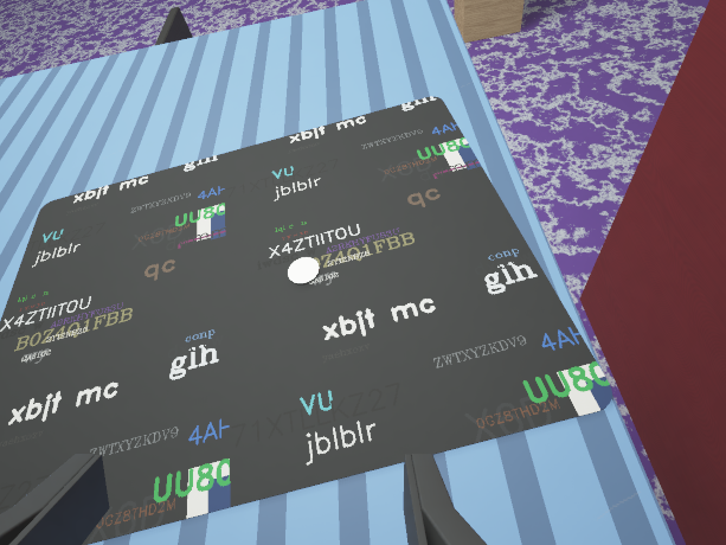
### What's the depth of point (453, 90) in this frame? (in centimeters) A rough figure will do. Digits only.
39

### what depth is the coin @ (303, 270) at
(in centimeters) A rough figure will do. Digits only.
30

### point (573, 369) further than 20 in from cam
no

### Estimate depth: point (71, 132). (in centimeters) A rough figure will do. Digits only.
46

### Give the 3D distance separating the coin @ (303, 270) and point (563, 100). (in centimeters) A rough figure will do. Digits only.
167

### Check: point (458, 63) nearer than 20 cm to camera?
no

